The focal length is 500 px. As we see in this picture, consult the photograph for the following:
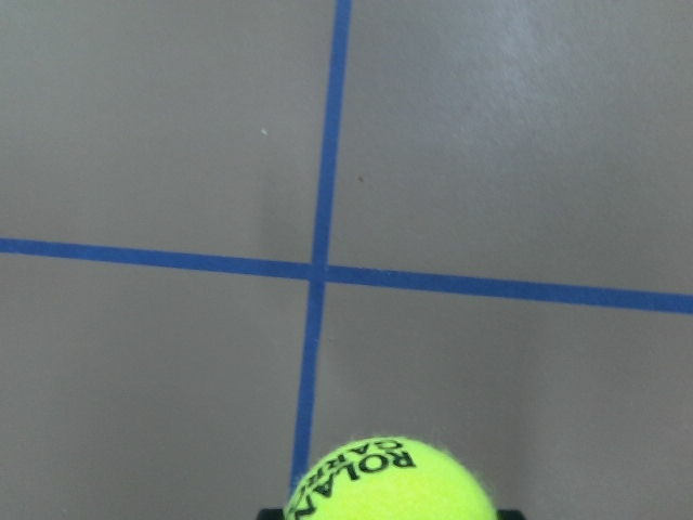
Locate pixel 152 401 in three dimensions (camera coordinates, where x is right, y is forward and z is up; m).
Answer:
(-0.122, 0.314, -0.090)

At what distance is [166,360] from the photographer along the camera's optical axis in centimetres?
31.4

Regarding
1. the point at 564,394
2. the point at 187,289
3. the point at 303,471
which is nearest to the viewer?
the point at 564,394

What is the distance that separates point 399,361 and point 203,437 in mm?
130

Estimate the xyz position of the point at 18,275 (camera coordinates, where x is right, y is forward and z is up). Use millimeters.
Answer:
(-222, 338, -12)

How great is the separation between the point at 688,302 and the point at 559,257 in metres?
0.068

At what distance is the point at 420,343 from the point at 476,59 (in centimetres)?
16.9

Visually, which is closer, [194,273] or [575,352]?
[575,352]

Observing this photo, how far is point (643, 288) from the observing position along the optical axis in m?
0.267

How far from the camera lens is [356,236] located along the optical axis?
0.977 feet

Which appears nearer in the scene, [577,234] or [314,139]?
[577,234]

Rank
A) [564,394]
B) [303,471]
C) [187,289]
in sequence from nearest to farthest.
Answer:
[564,394] → [303,471] → [187,289]

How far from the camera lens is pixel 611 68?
0.278m

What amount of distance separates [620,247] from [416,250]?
0.110m

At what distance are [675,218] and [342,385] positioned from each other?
20.4cm

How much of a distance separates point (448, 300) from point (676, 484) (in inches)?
5.85

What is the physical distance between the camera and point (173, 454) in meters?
0.308

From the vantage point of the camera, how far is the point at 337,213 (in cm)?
30.1

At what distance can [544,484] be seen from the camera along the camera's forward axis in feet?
0.881

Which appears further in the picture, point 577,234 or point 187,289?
point 187,289

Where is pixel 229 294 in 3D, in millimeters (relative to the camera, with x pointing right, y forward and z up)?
(-73, 310, -22)

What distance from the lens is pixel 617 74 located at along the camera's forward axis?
27.8 centimetres

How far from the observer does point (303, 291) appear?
0.988 ft
